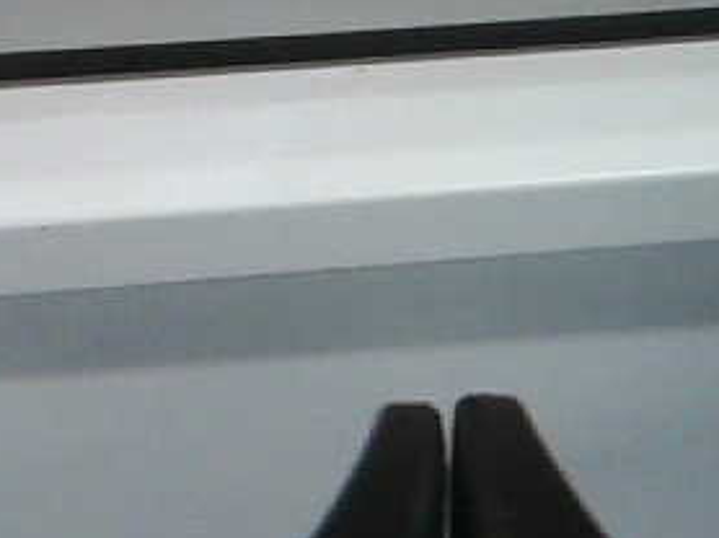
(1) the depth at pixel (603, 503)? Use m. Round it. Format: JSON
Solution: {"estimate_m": 0.35}
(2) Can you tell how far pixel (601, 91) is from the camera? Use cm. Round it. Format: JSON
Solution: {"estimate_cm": 31}
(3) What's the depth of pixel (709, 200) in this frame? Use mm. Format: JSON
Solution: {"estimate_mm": 290}
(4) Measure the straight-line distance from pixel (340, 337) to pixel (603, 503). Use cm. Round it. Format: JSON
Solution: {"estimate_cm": 9}
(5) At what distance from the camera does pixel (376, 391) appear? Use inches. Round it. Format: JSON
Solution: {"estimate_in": 13}
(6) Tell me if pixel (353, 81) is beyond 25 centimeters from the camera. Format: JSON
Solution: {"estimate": true}
